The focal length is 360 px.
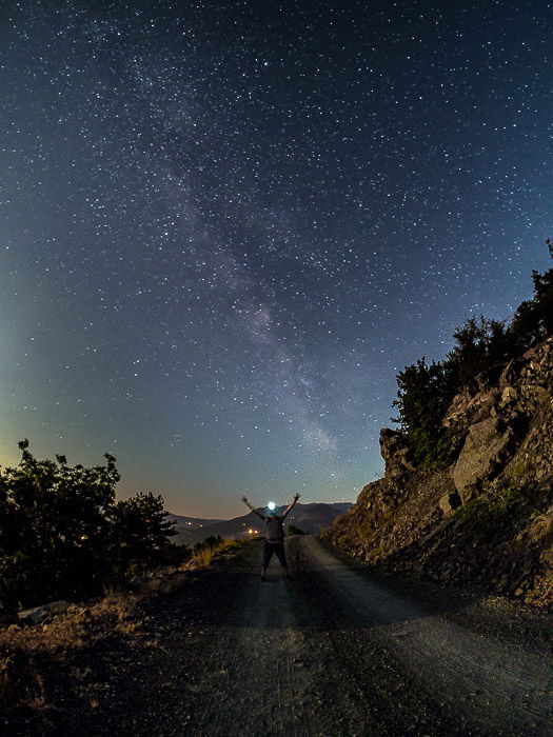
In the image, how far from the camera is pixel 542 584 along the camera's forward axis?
7.00m

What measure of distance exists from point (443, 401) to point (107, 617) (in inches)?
741

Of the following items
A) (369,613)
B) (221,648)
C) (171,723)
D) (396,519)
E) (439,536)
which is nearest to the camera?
(171,723)

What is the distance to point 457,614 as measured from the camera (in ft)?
21.9

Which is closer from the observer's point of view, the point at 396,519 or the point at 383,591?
the point at 383,591

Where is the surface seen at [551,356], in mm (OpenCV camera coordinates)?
(10195, -449, 13414)

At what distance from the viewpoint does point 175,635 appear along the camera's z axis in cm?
609

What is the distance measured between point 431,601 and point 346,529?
17.7 m

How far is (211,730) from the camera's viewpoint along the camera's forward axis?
3.34m

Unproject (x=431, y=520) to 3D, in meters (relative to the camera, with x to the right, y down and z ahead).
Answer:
(5.87, 5.77, 13.71)

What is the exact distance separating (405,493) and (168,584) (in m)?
13.7

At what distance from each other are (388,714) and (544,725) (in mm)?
1302

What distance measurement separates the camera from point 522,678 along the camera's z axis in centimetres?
399

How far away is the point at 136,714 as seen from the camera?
12.0 feet

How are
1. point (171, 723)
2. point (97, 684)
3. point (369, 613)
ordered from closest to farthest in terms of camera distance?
point (171, 723), point (97, 684), point (369, 613)

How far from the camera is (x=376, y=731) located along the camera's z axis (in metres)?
3.18

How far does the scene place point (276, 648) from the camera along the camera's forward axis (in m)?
5.41

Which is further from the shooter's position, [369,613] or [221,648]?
[369,613]

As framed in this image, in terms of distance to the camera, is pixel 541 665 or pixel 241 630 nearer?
pixel 541 665

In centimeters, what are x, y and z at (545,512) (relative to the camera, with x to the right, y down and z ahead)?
(655, 351, 882)

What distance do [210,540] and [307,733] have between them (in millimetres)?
29643

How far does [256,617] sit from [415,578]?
209 inches

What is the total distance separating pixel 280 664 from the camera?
4.77 m
